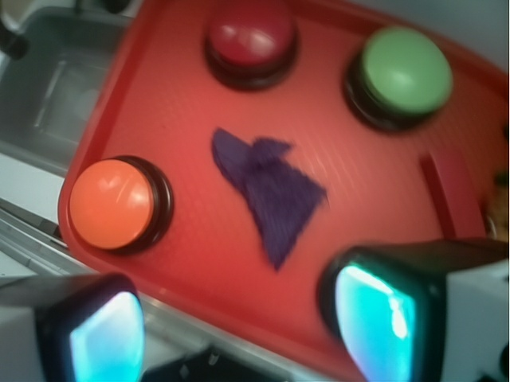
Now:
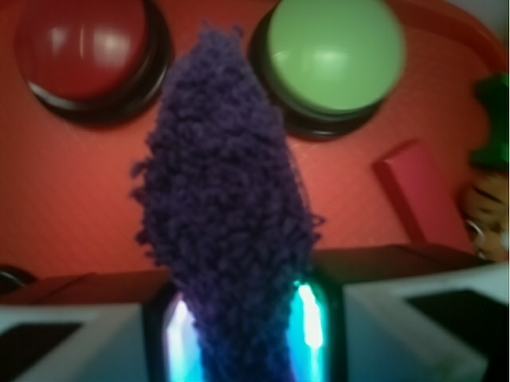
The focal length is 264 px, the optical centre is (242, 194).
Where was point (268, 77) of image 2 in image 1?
[363, 81]
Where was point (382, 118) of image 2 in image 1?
[433, 131]
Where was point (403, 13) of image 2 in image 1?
[461, 66]
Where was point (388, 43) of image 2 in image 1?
[444, 77]
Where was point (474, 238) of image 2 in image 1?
[489, 231]
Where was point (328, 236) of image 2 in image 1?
[378, 201]
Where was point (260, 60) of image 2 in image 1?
[360, 70]
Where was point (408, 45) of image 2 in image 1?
[460, 88]
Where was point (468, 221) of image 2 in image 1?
[488, 217]
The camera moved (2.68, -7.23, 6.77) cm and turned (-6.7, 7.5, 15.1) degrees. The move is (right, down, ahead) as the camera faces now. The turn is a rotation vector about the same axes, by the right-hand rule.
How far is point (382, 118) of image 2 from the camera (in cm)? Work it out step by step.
Same point in image 1: (433, 131)
Lens distortion: too large to triangulate
Depth by eye ≈ 16.3 cm
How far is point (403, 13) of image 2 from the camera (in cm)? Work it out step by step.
Same point in image 1: (461, 66)
Lens distortion: too large to triangulate
Depth by eye ≈ 15.9 cm
